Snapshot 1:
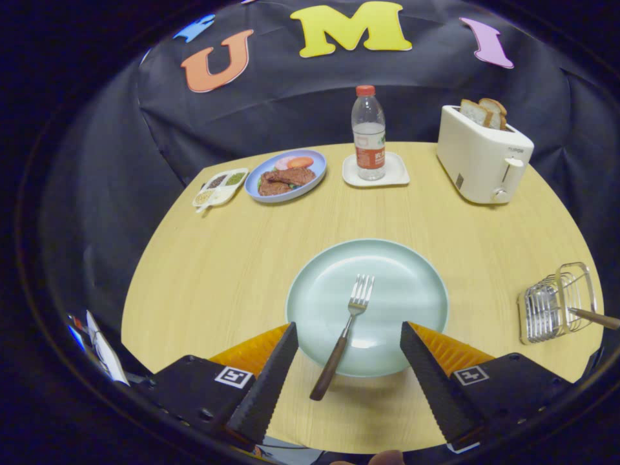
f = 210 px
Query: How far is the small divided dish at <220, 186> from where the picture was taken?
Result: 52.6 cm
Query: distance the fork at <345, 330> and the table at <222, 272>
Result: 24.1 cm
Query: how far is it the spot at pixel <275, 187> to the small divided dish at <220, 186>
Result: 19.3 cm
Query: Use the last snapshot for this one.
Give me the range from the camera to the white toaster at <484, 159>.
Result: 22.3 cm
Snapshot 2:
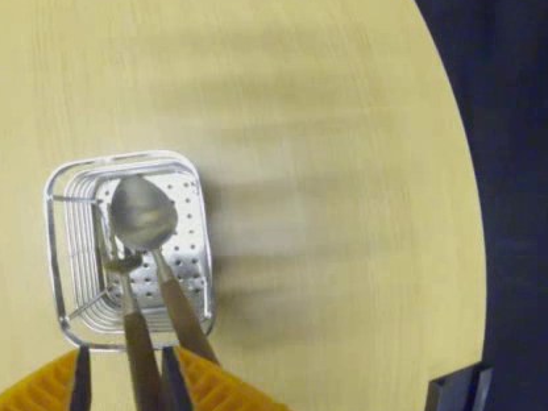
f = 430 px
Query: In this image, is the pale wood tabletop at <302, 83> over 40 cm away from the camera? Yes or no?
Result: no
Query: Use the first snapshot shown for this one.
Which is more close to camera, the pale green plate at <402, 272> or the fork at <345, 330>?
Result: the fork
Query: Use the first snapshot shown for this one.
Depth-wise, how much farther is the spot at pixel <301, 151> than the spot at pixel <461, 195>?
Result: 19.1 cm
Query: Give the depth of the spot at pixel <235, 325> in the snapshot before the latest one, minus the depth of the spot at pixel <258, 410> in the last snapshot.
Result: 16.5 cm
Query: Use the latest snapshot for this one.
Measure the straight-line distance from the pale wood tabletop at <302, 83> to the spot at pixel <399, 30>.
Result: 11.5 cm
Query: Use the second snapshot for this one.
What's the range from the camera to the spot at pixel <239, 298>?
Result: 28.8 cm
